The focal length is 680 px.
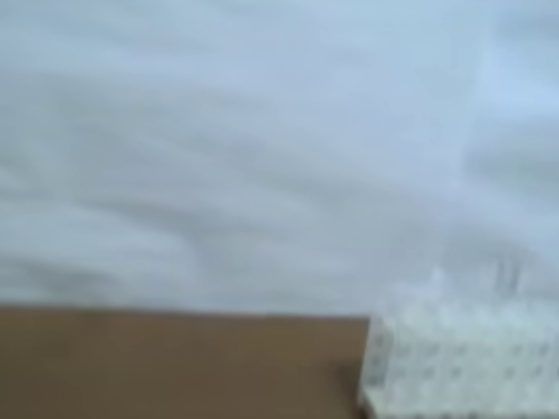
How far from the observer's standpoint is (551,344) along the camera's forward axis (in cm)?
51.3

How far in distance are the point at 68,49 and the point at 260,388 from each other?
327 millimetres

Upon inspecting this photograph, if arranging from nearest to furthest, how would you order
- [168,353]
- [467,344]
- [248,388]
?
[467,344] → [248,388] → [168,353]

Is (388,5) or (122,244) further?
(122,244)

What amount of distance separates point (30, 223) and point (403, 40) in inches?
14.75

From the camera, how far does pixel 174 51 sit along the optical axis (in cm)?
58.2

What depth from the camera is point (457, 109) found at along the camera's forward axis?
637 millimetres

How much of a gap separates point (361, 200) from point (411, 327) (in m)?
0.188

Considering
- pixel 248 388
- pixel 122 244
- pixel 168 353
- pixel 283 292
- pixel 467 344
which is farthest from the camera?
pixel 283 292

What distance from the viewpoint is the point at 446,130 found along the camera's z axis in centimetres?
64.3

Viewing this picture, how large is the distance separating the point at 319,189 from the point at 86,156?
0.216m

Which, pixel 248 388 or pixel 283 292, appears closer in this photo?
pixel 248 388

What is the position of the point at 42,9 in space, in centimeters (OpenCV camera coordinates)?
(-19.5, -16.4, 55.5)

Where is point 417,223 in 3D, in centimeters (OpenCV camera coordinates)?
(13.5, 1.4, 67.2)

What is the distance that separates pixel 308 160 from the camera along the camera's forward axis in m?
0.633

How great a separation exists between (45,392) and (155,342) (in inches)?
4.63

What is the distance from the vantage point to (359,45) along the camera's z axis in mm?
603

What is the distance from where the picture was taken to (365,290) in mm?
690

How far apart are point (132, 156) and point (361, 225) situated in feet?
0.746

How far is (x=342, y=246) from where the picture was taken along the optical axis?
0.669 m

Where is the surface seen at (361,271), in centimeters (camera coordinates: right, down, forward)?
(8.1, 6.2, 68.1)

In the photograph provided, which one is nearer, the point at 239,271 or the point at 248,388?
the point at 248,388

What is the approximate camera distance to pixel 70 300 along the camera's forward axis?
64.8cm
